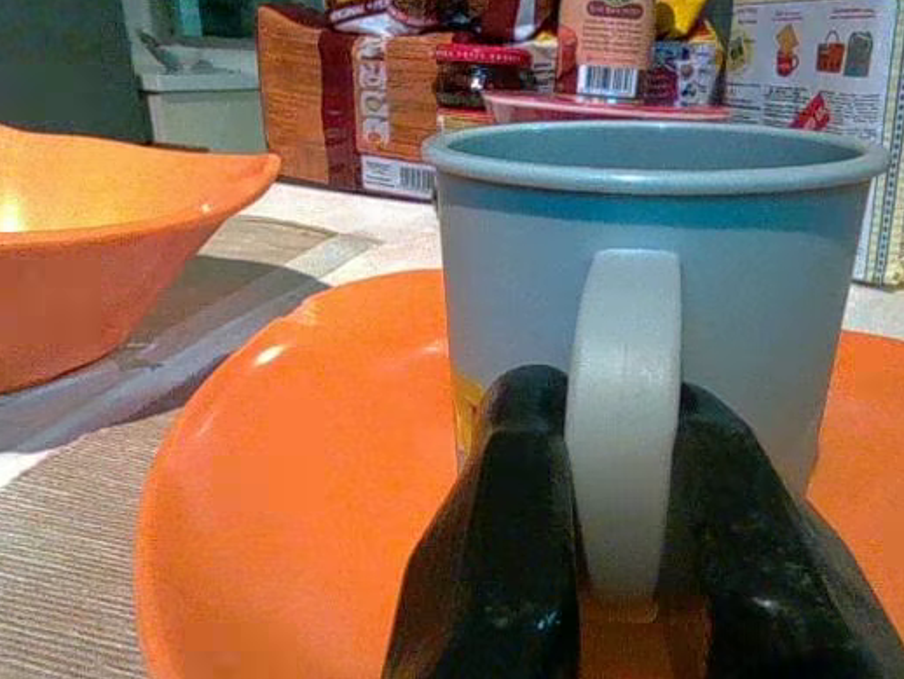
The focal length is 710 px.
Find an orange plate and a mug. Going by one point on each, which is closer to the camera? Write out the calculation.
Orange plate: at (269, 528), depth ≈ 14.0 cm
Mug: at (655, 285), depth ≈ 9.2 cm
Comparison: 9.2 < 14.0
Closer to the camera: mug
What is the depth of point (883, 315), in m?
0.329
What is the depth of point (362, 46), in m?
0.468
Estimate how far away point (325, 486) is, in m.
0.157
